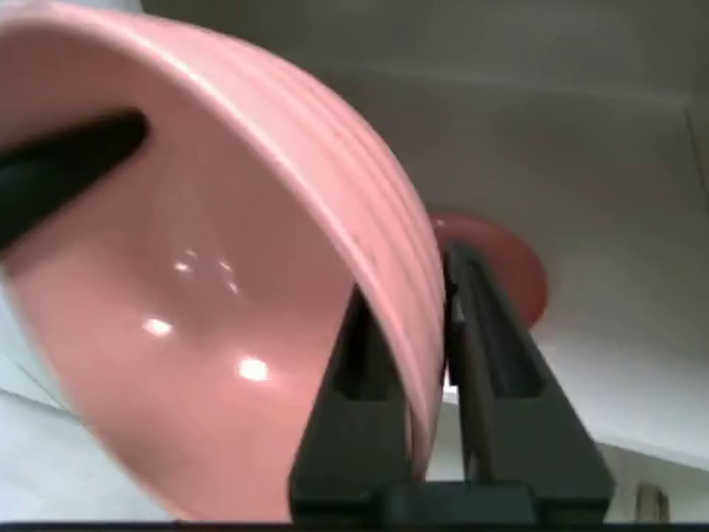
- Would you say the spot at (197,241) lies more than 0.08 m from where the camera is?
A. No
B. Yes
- B. Yes
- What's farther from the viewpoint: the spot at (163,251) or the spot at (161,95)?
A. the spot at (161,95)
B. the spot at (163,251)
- B. the spot at (163,251)
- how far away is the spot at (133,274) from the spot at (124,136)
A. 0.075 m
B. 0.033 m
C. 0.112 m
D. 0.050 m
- D. 0.050 m
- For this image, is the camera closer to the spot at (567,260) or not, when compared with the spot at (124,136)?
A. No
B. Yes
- A. No
